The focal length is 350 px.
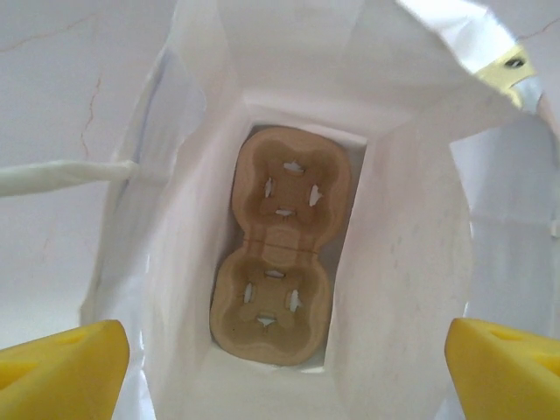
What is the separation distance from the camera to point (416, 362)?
181mm

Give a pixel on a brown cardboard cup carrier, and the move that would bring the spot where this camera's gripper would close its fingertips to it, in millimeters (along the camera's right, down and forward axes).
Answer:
(276, 263), offset (-6, 15, 225)

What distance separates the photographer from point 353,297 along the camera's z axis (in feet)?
0.92

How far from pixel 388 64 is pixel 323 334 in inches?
9.31

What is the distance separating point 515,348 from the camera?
7.1cm

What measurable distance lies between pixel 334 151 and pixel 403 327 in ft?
0.56

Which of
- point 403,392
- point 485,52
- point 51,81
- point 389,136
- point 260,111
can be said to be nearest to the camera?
point 485,52

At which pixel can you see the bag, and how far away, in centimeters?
(411,263), 20.4 centimeters

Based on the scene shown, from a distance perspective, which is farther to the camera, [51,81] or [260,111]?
[51,81]

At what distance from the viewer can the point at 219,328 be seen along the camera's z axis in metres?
0.31

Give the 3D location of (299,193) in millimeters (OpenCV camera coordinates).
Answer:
(20, -16, 356)

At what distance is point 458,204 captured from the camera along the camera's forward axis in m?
0.16

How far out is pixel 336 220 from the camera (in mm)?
318

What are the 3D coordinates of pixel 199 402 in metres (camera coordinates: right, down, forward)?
(-0.060, 0.141, 0.250)

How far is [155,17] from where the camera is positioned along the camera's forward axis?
1.186 ft

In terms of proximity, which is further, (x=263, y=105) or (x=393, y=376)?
(x=263, y=105)

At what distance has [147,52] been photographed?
0.36 meters

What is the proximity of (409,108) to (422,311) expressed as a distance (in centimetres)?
11.9

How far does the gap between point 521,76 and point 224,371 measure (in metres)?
0.28
